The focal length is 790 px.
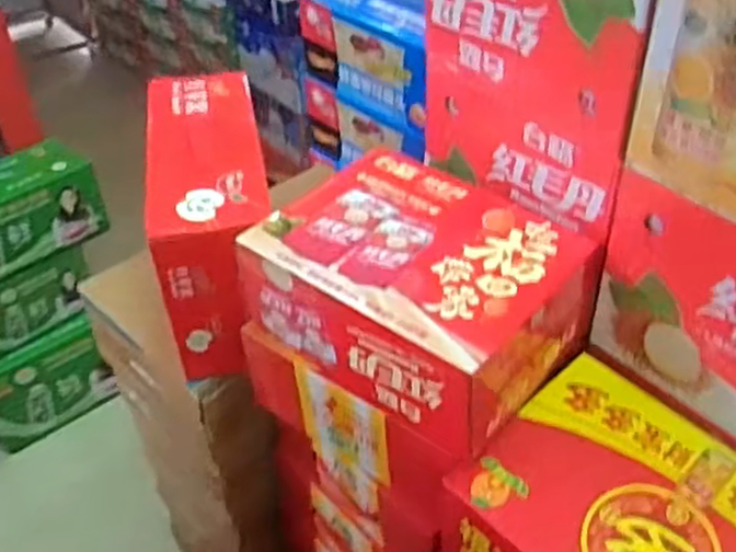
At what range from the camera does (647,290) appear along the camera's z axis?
0.69 metres

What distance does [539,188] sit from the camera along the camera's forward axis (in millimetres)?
765

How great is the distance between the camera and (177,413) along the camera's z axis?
1.17 meters

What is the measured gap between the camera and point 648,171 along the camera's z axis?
63.7 centimetres

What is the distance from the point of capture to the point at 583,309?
74.5cm

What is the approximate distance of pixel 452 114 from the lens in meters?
0.82

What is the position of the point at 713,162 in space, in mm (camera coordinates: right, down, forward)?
(267, -87, 578)

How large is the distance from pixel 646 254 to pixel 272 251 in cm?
33.3

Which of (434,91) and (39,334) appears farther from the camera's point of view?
(39,334)

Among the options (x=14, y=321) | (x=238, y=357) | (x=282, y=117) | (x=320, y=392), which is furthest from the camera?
(x=282, y=117)

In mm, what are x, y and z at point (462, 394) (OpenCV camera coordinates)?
(77, 95, 630)

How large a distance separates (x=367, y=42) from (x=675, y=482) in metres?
0.71

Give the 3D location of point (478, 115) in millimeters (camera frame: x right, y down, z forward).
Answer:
(114, -164, 793)

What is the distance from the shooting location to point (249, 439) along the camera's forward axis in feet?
3.24

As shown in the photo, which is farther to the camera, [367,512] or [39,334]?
[39,334]

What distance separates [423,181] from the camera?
810mm

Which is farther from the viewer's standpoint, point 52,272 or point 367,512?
point 52,272

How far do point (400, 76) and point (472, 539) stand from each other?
637mm

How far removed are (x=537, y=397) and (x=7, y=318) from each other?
156.3 cm

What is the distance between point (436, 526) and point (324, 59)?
0.74 m

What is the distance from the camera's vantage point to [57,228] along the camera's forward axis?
1.93 metres

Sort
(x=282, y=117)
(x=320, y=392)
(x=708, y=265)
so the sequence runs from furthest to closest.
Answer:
(x=282, y=117), (x=320, y=392), (x=708, y=265)

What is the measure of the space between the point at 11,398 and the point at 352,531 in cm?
137.8
